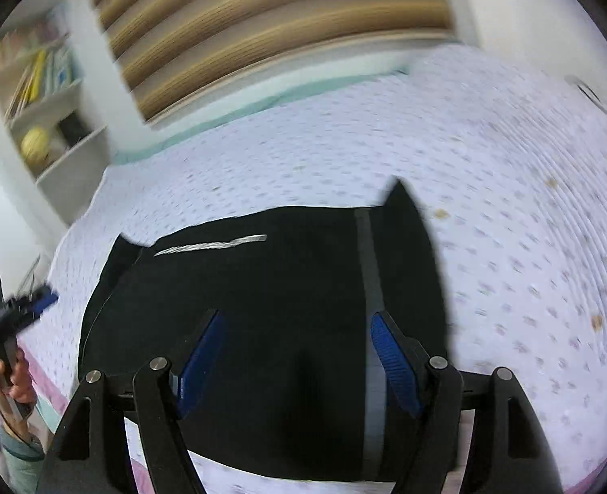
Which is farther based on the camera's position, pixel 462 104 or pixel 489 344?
pixel 462 104

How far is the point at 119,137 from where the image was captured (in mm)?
1000

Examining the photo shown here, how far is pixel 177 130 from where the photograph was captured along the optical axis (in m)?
0.99

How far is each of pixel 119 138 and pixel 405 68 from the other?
4.735 feet

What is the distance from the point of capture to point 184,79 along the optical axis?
2.597 feet

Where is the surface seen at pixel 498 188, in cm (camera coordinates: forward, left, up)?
(29.5, -30.9, 9.4)

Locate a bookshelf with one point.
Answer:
(46, 100)

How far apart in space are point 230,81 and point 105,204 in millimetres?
805

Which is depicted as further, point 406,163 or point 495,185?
point 406,163

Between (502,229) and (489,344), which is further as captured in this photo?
(502,229)

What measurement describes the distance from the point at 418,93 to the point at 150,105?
1.11 m

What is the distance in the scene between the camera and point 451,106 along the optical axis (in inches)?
18.82

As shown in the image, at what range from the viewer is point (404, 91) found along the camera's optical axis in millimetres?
618

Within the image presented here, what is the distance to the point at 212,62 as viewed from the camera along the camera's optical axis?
747mm

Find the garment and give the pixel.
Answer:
[259,302]

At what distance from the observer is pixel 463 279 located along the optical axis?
245 mm

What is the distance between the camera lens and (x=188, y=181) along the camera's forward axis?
0.69 m

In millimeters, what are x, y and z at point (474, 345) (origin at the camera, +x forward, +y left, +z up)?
(193, -173, -98)

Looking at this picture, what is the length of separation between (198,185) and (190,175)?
0.341ft
